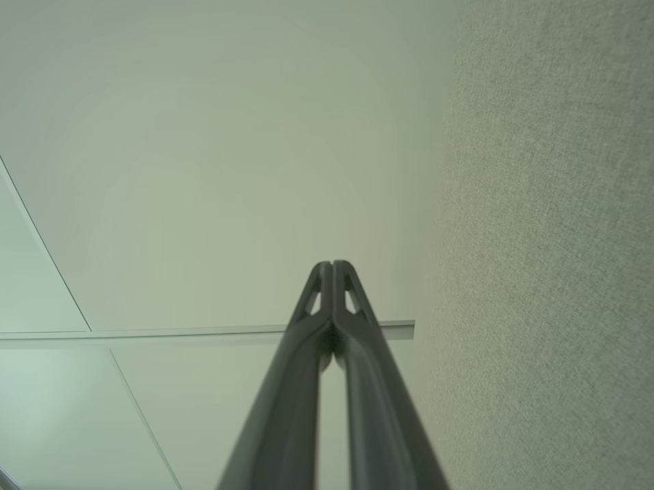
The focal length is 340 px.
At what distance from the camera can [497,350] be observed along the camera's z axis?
23.6cm

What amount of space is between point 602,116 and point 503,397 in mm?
182

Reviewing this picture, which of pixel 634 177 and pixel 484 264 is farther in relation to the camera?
pixel 484 264

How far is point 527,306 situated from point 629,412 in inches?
2.79

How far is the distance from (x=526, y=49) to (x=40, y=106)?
72.1 cm

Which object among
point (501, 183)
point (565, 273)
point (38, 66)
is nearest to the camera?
point (565, 273)

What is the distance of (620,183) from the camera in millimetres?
141

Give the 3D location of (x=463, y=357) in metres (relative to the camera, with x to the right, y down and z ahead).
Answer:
(0.116, 0.096, 0.288)

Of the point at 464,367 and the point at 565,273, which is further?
the point at 464,367

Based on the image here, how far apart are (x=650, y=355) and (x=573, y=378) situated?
46mm

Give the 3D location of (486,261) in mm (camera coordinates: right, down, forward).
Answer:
(117, 12, 247)

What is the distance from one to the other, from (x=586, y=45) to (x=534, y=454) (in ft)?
0.741

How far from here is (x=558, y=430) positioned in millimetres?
182

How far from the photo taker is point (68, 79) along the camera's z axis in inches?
21.12

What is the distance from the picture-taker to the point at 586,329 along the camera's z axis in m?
0.161

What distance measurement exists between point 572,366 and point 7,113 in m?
0.841

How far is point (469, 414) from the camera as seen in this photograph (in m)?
0.279

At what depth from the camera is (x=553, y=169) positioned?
178mm

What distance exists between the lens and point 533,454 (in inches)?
7.98

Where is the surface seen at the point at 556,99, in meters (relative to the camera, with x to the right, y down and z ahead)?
(0.120, -0.076, 0.175)

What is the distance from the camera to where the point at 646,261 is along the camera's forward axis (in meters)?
0.131

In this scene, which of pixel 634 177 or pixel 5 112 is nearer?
pixel 634 177

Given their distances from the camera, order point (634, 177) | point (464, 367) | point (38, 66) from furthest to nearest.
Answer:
point (38, 66) > point (464, 367) > point (634, 177)
